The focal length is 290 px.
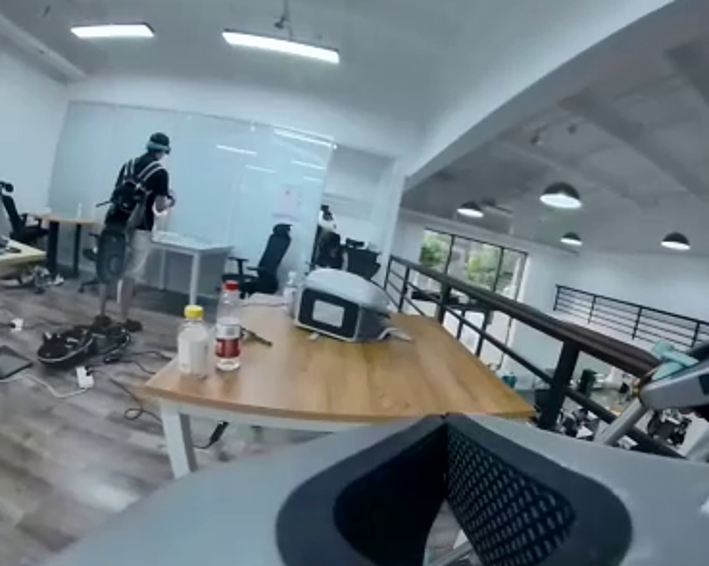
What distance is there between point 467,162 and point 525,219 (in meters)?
1.943

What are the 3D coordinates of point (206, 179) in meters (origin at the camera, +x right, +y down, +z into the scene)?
(-2.004, -1.320, 3.773)

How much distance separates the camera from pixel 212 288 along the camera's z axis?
3891mm

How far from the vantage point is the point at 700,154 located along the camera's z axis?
81.06 inches

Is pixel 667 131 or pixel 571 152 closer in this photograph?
pixel 667 131

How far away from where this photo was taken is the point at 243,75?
358.3cm

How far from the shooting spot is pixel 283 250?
11.564 feet

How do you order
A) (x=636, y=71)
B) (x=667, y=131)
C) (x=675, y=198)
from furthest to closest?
(x=675, y=198) → (x=667, y=131) → (x=636, y=71)

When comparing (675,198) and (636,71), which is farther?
(675,198)

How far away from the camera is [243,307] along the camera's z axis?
4.330 feet

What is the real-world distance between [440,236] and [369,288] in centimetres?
634.1

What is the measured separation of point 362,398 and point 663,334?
6.882m

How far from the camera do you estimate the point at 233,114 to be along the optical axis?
3691mm

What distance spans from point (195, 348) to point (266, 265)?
9.828 ft

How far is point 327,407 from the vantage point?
2.248 ft

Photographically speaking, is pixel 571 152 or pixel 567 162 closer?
pixel 571 152

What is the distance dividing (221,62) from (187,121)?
93.7 centimetres

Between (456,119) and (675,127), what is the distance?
10.458 ft

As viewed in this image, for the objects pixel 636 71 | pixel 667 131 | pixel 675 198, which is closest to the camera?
pixel 636 71

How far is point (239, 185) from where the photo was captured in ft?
12.546

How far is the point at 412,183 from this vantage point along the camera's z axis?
4125 mm

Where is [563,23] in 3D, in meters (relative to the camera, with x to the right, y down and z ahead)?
(0.936, -1.324, 0.884)

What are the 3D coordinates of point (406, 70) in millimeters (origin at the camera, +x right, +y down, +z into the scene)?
(550, -2949, 3445)
